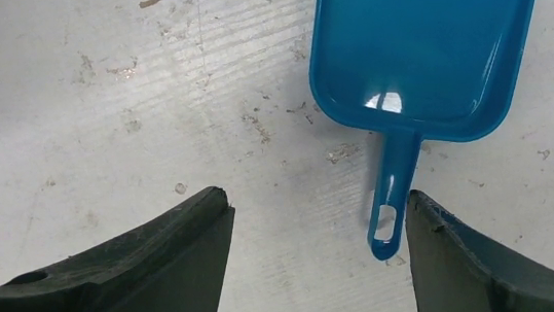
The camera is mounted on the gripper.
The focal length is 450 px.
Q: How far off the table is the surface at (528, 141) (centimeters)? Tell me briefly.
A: Its height is 0.0 centimetres.
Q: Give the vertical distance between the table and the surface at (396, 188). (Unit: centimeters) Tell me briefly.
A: Its height is 2.4 centimetres.
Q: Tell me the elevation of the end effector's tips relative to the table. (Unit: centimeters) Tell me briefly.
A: The tips are 12.5 centimetres up.
